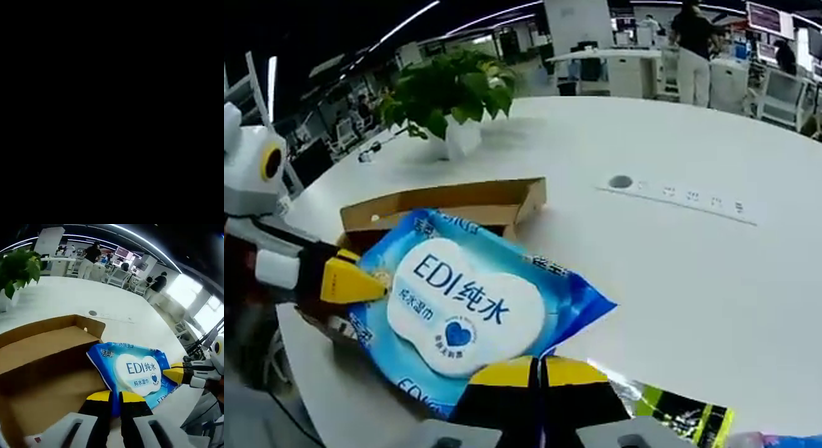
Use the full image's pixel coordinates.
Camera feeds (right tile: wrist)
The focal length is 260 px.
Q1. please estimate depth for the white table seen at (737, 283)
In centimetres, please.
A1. 22.8

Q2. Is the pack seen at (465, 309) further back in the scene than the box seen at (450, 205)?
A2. no

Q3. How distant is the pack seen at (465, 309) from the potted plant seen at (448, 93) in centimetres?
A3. 55.4

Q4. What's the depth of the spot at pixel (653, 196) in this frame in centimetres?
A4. 38.3

